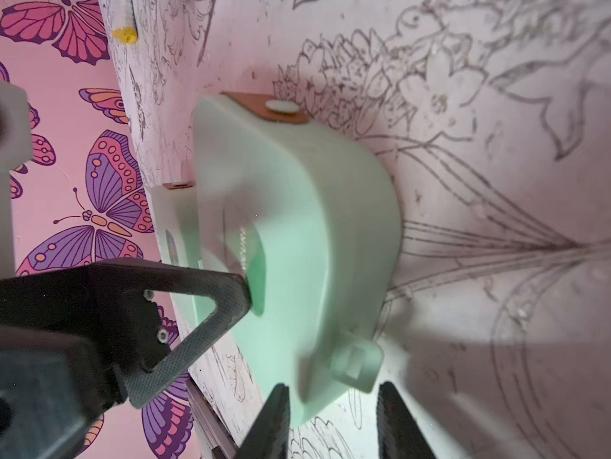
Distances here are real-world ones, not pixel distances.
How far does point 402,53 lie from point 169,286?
125 millimetres

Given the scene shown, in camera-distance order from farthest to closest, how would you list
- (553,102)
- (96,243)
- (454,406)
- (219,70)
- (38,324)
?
(96,243) → (219,70) → (38,324) → (454,406) → (553,102)

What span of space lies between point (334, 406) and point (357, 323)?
69 mm

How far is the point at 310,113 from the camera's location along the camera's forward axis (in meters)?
0.11

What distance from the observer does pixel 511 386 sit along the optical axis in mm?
66

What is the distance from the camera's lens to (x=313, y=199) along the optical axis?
0.08m

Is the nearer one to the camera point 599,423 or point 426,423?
point 599,423

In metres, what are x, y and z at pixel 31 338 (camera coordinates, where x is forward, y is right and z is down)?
(0.065, -0.055, 0.021)

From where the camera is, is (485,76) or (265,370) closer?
(485,76)

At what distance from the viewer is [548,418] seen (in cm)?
6.1

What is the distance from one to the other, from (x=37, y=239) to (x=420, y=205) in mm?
642

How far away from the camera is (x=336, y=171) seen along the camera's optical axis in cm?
8.1

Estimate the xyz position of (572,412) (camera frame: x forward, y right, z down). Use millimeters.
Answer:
(56, 57, 36)

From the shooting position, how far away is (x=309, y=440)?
17.2 cm

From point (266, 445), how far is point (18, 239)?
62.5 centimetres

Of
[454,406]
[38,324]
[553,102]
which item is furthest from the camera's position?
[38,324]

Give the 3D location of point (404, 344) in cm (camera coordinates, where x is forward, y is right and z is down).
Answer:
(9.3, 3.3, 3.5)

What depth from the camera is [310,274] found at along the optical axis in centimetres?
8.6

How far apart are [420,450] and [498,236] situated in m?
0.05

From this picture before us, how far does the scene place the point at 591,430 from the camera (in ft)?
0.18

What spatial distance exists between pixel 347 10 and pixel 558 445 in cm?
11.8

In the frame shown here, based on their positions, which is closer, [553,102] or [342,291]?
[553,102]

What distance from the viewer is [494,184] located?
6.1cm
